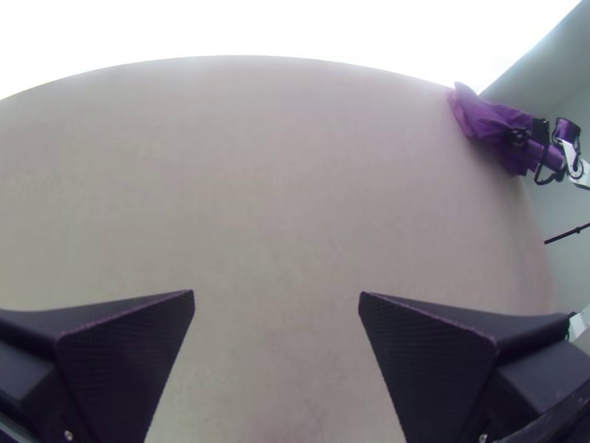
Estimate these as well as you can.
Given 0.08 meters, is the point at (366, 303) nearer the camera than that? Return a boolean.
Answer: False
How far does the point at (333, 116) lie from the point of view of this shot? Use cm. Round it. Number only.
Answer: 42
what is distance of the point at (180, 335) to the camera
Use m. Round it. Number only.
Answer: 0.09
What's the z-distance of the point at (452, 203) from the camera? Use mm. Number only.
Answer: 451
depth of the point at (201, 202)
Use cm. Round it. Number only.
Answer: 30
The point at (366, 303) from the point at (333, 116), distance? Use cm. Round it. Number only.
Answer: 37
